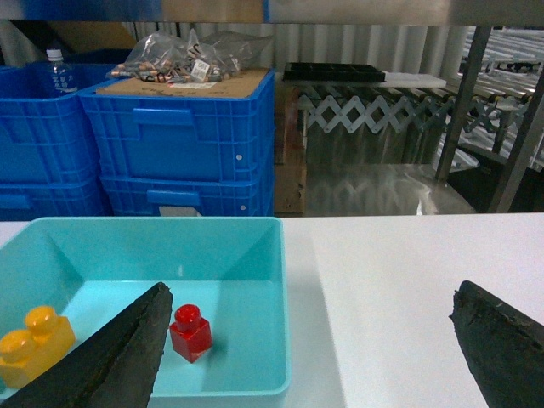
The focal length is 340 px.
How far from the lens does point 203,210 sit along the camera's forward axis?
0.69 m

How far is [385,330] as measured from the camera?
0.42 metres

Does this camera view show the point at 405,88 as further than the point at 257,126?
Yes

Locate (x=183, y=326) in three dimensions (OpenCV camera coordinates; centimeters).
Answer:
(-9.5, 11.6, 34.7)

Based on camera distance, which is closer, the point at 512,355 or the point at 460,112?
the point at 512,355

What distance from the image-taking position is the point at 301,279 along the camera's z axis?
0.49m

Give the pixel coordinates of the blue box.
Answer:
(280, 340)

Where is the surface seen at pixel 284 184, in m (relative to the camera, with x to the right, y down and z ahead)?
(0.025, -0.092, 1.110)

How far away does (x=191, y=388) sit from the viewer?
34.0 cm

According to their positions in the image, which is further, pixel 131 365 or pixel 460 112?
pixel 460 112

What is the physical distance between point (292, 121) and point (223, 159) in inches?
23.75

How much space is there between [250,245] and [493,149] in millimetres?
1558

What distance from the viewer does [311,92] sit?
4.972ft

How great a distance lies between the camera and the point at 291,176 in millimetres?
1099

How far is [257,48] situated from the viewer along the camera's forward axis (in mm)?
886

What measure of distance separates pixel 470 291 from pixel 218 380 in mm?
317

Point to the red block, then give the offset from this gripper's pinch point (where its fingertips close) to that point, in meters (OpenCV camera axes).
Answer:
[189, 331], offset (-0.098, 0.100, 0.251)

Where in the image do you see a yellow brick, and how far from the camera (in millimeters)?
(30, 343), 321 millimeters

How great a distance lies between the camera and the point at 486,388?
8.8cm

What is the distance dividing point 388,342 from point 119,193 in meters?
0.56
